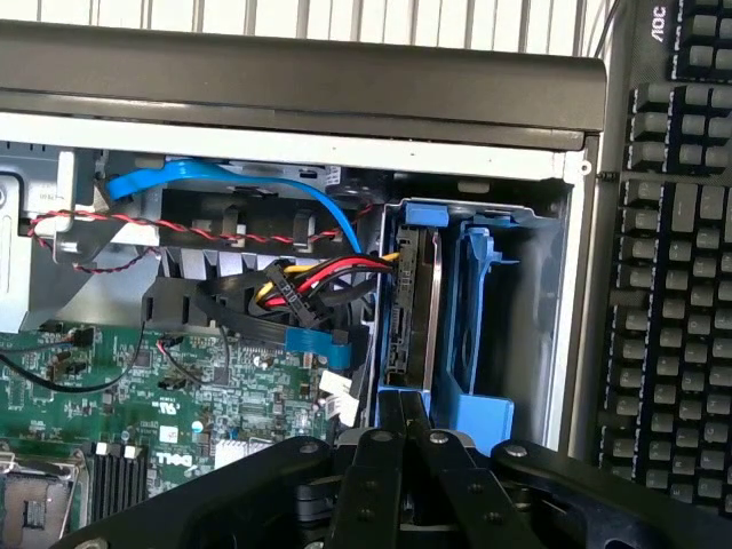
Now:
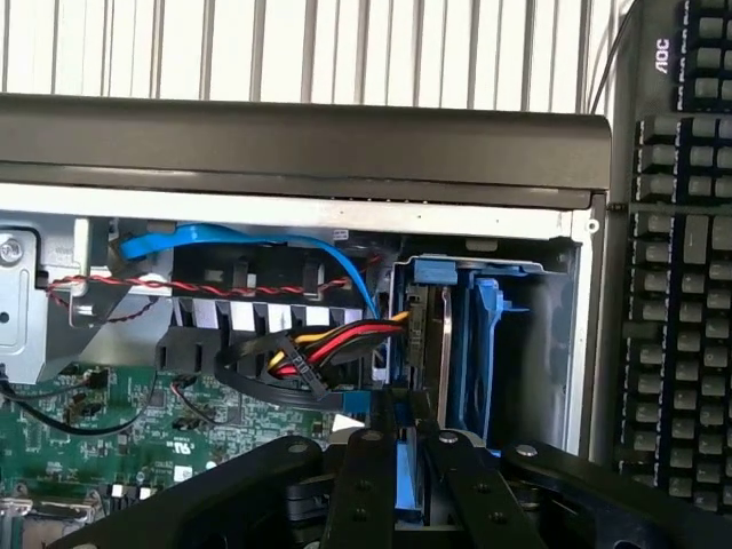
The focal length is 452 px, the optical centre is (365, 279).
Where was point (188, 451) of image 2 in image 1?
[173, 411]
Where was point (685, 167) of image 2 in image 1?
[677, 136]
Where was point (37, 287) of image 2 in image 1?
[20, 235]
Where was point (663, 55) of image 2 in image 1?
[660, 23]
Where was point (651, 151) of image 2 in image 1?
[644, 119]
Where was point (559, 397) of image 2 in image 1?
[546, 344]
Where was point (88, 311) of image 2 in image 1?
[73, 248]
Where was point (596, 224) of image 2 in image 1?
[588, 166]
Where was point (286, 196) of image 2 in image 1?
[278, 131]
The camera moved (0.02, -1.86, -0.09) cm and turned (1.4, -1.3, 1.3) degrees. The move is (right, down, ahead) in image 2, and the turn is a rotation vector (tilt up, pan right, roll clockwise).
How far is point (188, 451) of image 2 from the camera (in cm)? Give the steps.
Match in image 1: (173, 411)
Lens distortion: small
With the camera's turn undone = (173, 411) rotated by (-1.4, 1.3, -1.3) degrees = (187, 426)
Disparity in y = 426 - 451 = -25 px
Pixels from centre = 426 - 279 = 147 px
Depth = (focal length * move down - pixels from centre * move ahead) / disparity = (452 * (-1.86) - 147 * (-0.09)) / (-25) = (-840.72 - (-13.23)) / (-25) = -827.49 / (-25) = 33.1 cm
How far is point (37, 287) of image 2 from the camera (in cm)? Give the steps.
Match in image 1: (20, 235)
Lens distortion: small
With the camera's turn undone = (20, 235) rotated by (-1.4, 1.3, -1.3) degrees = (36, 254)
Disparity in y = 254 - 287 = -33 px
Pixels from centre = 254 - 279 = -25 px
Depth = (focal length * move down - pixels from centre * move ahead) / disparity = (452 * (-1.86) - (-25) * (-0.09)) / (-33) = (-840.72 - 2.25) / (-33) = -842.97 / (-33) = 25.5 cm
